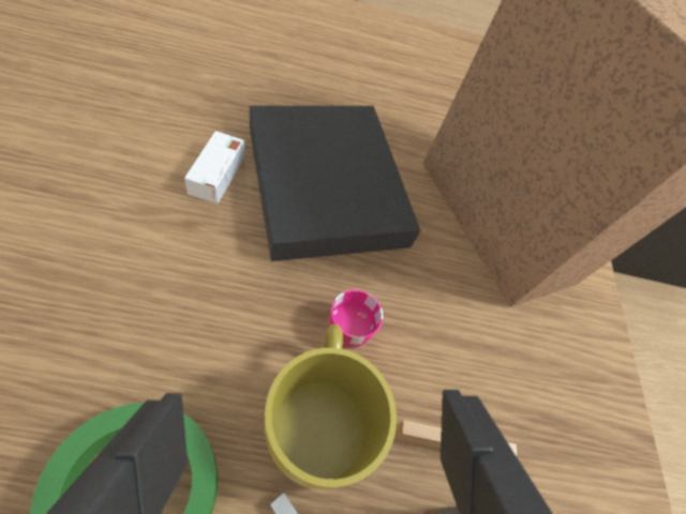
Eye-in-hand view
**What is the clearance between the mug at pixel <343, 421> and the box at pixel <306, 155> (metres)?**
Around 0.087 m

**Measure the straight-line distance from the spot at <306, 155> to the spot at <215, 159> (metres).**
Around 0.088 m

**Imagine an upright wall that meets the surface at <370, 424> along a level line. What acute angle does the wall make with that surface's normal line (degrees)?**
Around 85°

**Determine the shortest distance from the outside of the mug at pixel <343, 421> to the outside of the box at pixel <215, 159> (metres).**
Around 0.175 m

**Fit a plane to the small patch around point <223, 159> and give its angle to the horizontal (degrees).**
Around 1°

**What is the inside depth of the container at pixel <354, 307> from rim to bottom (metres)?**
Around 0.025 m

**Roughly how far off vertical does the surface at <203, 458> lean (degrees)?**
Around 90°

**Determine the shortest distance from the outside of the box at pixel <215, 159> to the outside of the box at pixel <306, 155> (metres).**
Around 0.010 m

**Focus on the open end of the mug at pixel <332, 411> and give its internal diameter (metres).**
Around 0.076 m

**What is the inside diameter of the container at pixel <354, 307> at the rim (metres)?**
Around 0.041 m

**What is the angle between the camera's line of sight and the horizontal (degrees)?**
Around 57°

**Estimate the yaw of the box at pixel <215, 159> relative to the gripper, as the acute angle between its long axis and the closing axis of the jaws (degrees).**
Around 74°

